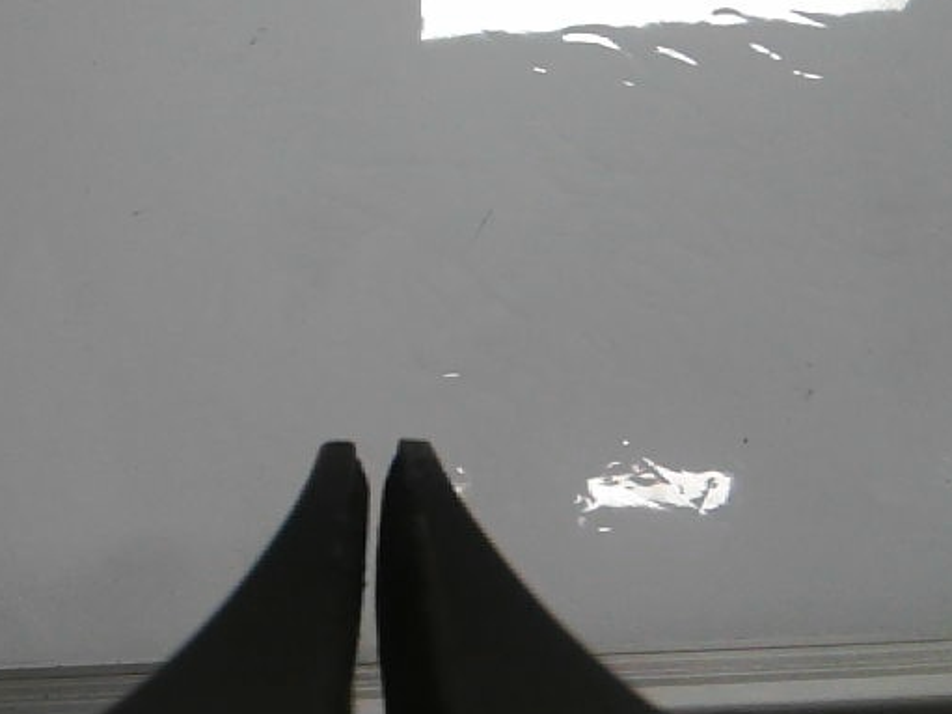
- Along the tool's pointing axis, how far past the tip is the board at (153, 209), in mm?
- That'd be 175 mm.
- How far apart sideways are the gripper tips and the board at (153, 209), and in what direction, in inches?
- 2.6 in left to line up with the board at (153, 209).
